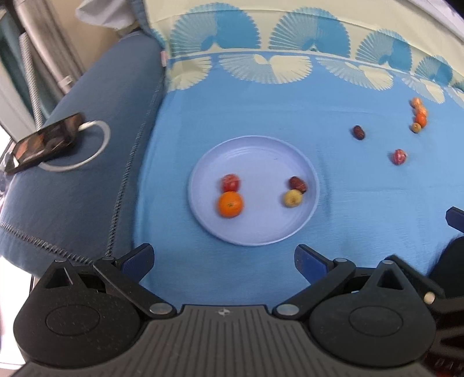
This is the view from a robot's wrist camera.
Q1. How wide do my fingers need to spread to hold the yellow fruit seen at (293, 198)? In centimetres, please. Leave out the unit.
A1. 3.0

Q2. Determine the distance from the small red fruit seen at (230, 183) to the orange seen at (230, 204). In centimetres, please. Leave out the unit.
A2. 3.9

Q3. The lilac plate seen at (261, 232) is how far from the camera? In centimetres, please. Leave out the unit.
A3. 31.0

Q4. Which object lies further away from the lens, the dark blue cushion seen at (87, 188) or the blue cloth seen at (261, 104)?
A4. blue cloth

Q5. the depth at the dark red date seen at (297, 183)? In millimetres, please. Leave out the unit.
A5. 327

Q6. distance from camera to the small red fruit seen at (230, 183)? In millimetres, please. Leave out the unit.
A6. 333

